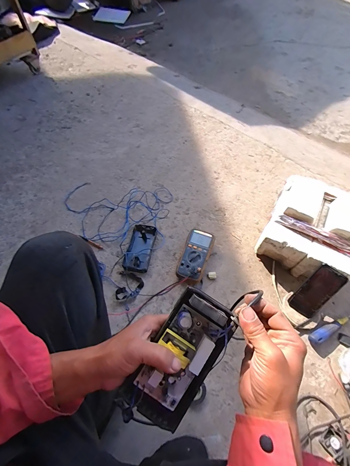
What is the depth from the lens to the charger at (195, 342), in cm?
30.7
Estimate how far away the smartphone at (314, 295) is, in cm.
68.6
